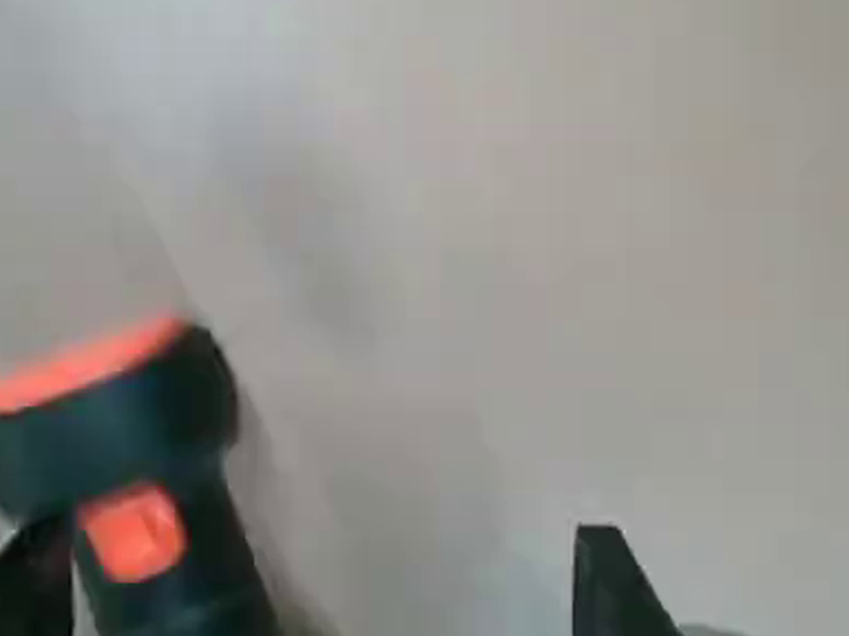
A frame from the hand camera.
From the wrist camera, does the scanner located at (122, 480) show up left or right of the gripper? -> left
